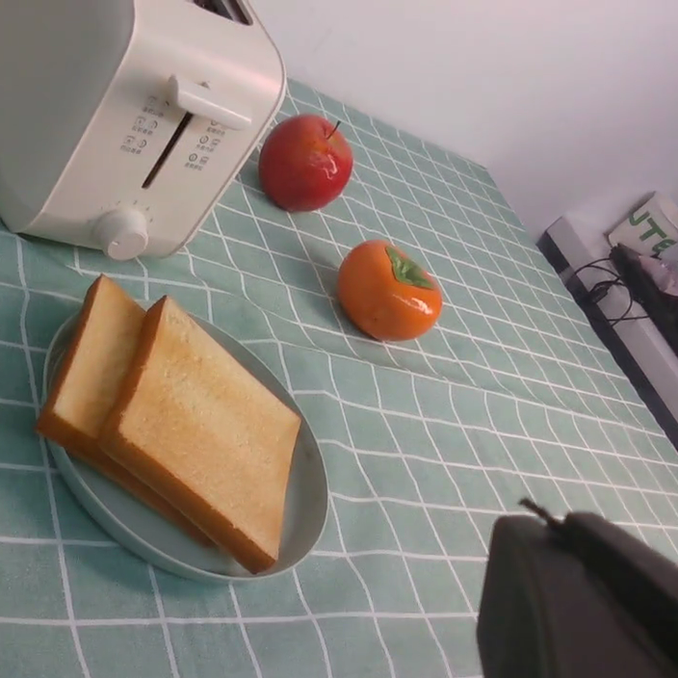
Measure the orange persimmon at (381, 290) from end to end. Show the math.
Actual size ≈ 8.7 cm
Endpoints: (345, 258), (426, 330)
Apparent size = √((426 - 345)² + (330 - 258)²) = 108 px
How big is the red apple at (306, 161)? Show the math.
Actual size ≈ 8.0 cm
Endpoints: (261, 182), (348, 144)
Apparent size = √((348 - 261)² + (182 - 144)²) = 95 px
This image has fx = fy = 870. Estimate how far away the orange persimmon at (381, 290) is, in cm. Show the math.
Depth = focal length × actual size / apparent size = 870 × 8.7 / 108 = 70.1 cm
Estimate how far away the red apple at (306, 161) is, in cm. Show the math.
Depth = focal length × actual size / apparent size = 870 × 8.0 / 95 = 73.3 cm
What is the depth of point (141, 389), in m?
0.43
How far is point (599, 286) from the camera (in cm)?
128.8
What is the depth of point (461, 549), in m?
0.61
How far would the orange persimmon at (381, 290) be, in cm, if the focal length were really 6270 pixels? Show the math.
Depth = focal length × actual size / apparent size = 6270 × 8.7 / 108 = 505.1 cm
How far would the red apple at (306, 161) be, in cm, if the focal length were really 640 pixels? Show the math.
Depth = focal length × actual size / apparent size = 640 × 8.0 / 95 = 53.9 cm
